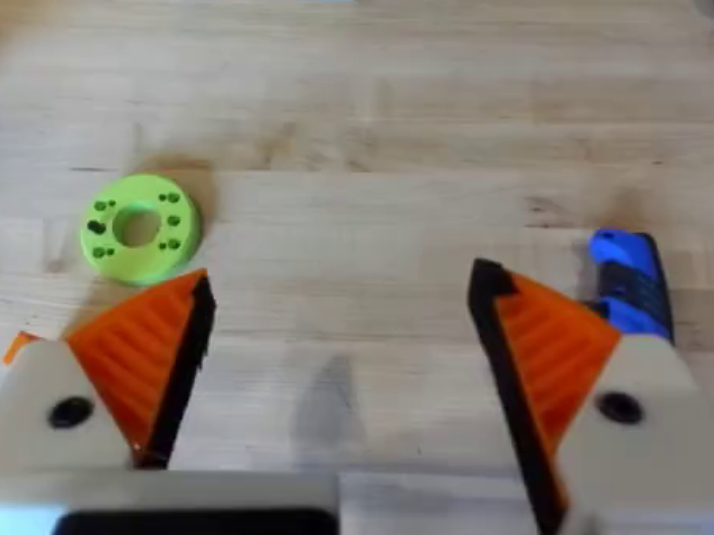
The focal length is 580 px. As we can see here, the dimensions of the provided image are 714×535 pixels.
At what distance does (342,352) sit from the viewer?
0.429 m

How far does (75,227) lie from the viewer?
1.510 feet

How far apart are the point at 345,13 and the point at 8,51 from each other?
0.313 m

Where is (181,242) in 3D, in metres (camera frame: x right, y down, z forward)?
(-0.134, -0.019, 0.434)

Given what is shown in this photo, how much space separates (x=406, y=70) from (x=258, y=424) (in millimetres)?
319

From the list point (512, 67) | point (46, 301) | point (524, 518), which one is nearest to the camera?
point (524, 518)

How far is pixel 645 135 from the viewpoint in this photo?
1.579 ft

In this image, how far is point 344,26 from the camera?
0.518 metres

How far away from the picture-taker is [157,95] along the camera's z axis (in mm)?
497

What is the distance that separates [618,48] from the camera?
507 millimetres

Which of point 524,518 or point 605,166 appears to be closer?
point 524,518

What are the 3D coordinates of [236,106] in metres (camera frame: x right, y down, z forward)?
(-0.105, -0.139, 0.493)

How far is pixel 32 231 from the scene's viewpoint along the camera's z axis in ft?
1.506

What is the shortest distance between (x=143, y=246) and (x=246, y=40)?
215 millimetres

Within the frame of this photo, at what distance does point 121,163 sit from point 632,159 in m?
0.420

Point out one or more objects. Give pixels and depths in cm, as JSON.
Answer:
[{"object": "blue screwdriver", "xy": [630, 285], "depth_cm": 40.6}, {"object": "flat lime-green disc", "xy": [140, 227], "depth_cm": 45.4}]

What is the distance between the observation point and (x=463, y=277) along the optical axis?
446mm

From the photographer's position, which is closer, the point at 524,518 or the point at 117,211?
the point at 524,518
